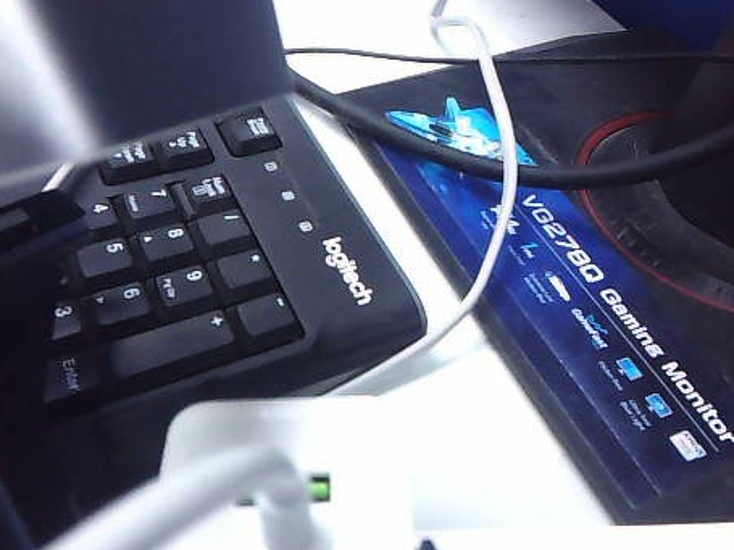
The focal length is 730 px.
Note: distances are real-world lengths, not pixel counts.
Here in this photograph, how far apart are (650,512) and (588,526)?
1.8 centimetres

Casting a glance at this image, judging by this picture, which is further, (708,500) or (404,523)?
(708,500)

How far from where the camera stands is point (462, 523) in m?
0.210

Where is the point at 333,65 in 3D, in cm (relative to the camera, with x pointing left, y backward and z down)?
(1.6, -35.2, -10.1)

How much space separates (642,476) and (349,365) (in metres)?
0.093

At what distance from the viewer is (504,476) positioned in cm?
22.2

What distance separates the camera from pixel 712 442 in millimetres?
231

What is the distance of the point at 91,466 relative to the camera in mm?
193

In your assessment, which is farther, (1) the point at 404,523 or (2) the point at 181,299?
(2) the point at 181,299

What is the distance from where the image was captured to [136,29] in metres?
0.064

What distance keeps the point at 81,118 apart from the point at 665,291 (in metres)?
0.249

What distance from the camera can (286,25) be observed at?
374mm

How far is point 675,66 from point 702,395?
0.208 metres

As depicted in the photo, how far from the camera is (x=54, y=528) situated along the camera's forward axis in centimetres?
13.4

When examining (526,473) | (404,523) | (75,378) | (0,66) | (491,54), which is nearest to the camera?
(0,66)

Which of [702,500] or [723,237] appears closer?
[702,500]

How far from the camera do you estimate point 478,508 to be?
214 mm

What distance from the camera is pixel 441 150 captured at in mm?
296

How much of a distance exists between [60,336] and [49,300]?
6.2cm

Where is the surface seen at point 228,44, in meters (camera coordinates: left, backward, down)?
(0.015, -0.077, -0.024)

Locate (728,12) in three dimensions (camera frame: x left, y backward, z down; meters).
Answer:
(-0.179, -0.365, -0.131)

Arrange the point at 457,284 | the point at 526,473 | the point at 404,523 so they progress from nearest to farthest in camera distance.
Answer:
the point at 404,523
the point at 526,473
the point at 457,284

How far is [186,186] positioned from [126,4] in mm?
193
